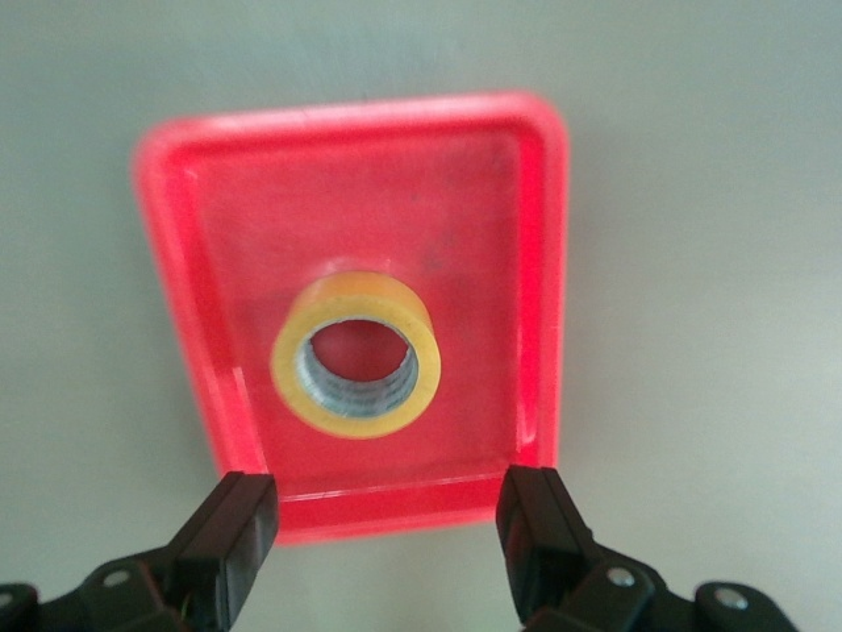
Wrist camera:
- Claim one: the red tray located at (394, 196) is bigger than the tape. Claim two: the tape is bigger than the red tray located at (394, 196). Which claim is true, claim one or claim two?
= claim one
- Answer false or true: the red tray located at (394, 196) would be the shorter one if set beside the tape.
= false
